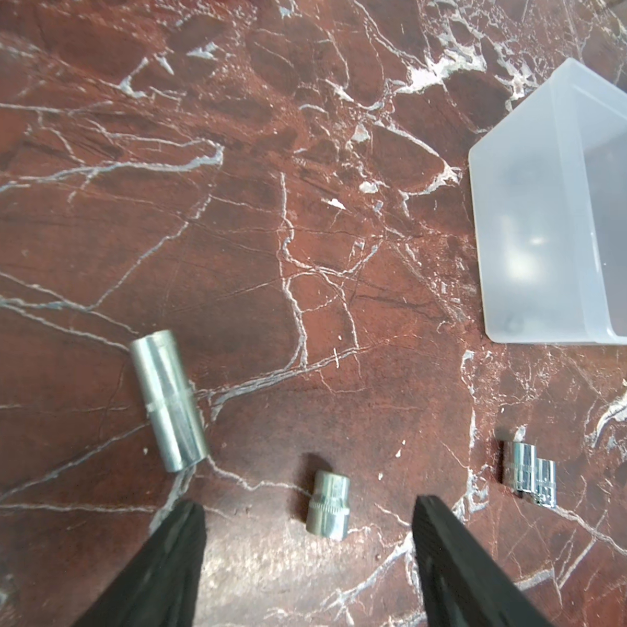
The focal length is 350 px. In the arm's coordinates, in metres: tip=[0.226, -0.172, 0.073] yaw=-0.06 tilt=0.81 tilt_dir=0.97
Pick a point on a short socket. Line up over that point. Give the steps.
Short socket: at (328, 506)
Spot straight below the gripper: (237, 466)
Error right in the picture ~ 0.036 m
Error up in the picture ~ -0.016 m
Picture right, in the arm's axes = (cos(yaw), sin(yaw)) = (cos(-0.06), sin(-0.06)) = (0.998, -0.060)
Picture up, in the arm's axes = (-sin(yaw), cos(yaw)) = (0.060, 0.998)
Move = error right * picture right + error up * picture up = 0.036 * (0.998, -0.060) + (-0.016) * (0.060, 0.998) = (0.035, -0.018) m
New position = tip + move = (0.226, -0.172) + (0.035, -0.018) = (0.261, -0.190) m
Length of the move = sqrt(0.035**2 + (-0.018)**2) = 0.039 m
Lined up before the move (within 0.02 m)? 0.039 >= 0.02, so no
